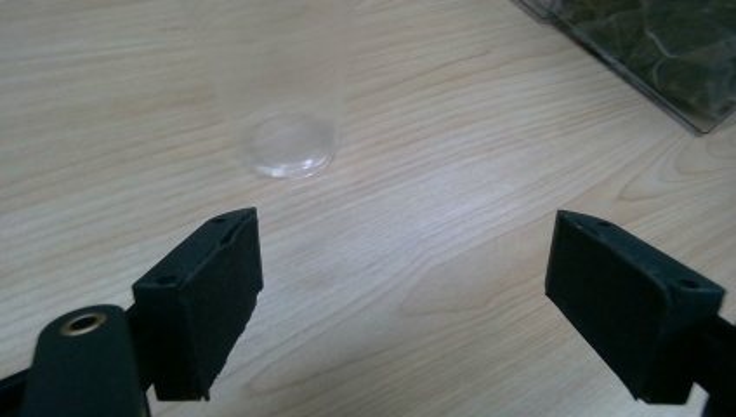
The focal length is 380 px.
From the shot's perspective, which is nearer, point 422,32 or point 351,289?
point 351,289

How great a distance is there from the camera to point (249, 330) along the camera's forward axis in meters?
0.135

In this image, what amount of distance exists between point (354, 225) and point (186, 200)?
7.4 centimetres

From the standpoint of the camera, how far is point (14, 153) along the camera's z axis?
6.71 inches

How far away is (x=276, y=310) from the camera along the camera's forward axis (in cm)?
14.0

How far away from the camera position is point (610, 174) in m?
0.196

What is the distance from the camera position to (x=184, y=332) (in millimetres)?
65

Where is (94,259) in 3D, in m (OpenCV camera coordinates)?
(-0.106, 0.020, 0.145)

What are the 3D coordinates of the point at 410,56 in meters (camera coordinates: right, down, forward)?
(0.027, -0.098, 0.242)

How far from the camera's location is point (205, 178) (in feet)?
0.564

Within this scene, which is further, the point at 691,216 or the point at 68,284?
the point at 691,216

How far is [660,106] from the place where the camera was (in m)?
0.232

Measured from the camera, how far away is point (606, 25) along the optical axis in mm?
246

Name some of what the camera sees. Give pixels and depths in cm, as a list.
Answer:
- cup (290, 131): 15.6 cm

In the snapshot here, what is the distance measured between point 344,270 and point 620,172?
0.156 metres

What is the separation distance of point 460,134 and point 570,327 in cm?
10.8

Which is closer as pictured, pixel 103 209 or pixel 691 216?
pixel 103 209

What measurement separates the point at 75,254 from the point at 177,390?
0.112 meters
